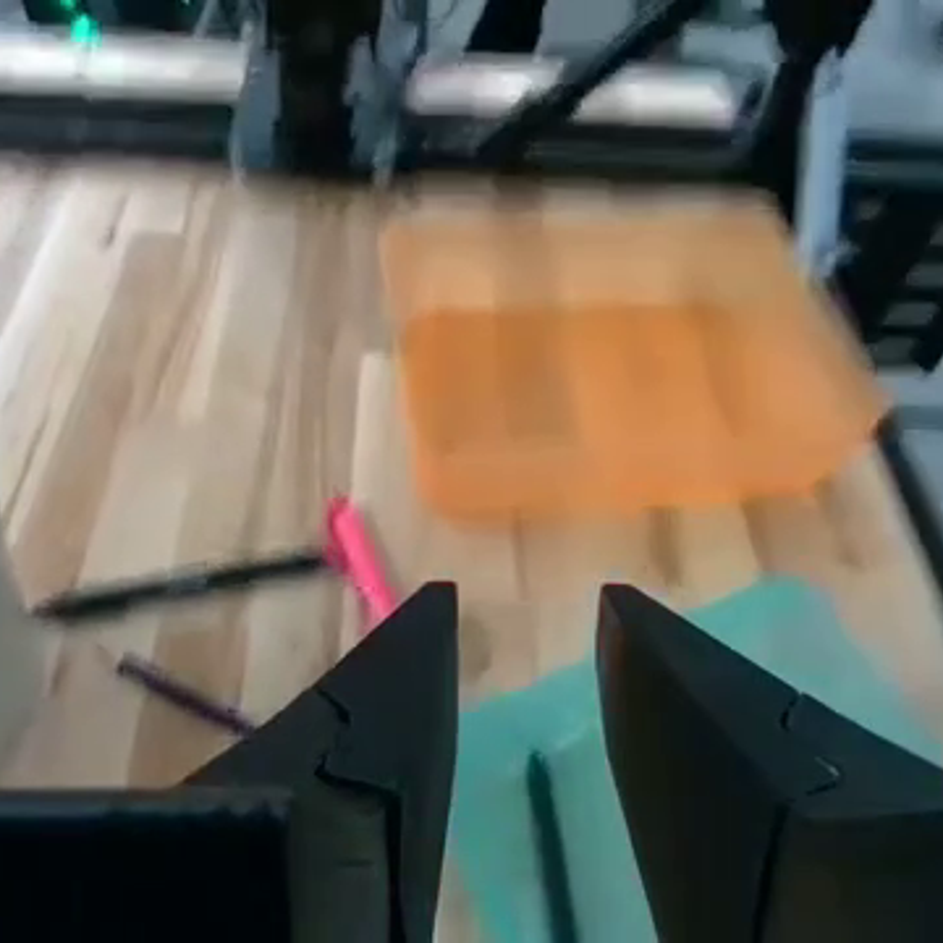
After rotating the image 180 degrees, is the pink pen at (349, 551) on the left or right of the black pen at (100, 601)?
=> Left.
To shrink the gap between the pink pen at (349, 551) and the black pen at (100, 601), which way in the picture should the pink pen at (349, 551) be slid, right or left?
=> Left.
